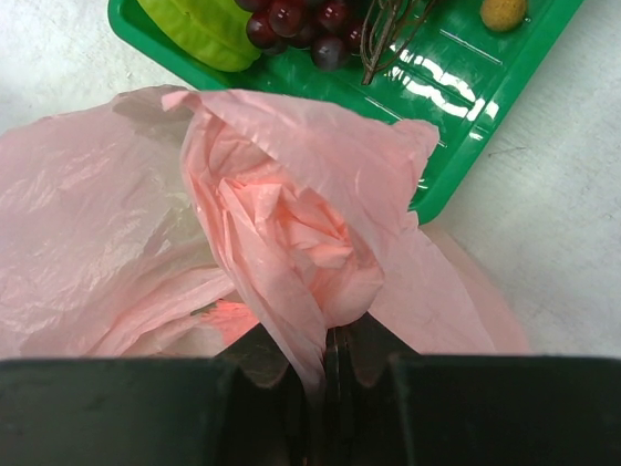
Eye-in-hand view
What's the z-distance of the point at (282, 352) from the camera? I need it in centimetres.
8.2
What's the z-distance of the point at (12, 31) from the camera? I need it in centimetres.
39.7
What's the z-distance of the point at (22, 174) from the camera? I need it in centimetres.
21.5
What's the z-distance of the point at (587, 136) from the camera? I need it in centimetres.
24.3
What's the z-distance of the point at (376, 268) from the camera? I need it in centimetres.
10.4
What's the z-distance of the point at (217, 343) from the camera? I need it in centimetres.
20.2
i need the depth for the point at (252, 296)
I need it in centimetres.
9.9
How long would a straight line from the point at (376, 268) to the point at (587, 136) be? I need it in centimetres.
21.0
